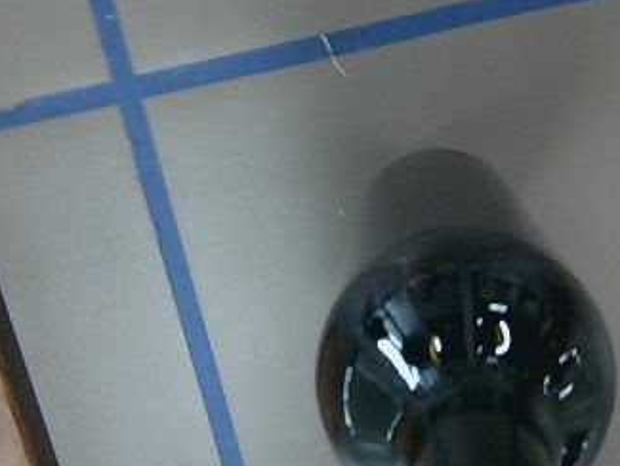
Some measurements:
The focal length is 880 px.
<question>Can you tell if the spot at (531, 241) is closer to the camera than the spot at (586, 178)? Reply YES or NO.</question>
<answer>YES</answer>
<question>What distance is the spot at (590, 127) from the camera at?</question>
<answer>Its depth is about 36.6 cm.</answer>
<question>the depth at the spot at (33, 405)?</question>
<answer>The depth is 41.7 cm.</answer>
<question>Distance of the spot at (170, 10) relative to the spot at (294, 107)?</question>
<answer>About 6.4 cm.</answer>
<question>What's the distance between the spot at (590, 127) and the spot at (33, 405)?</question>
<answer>Estimated: 27.7 cm.</answer>
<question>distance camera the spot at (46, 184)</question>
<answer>About 39.5 cm.</answer>
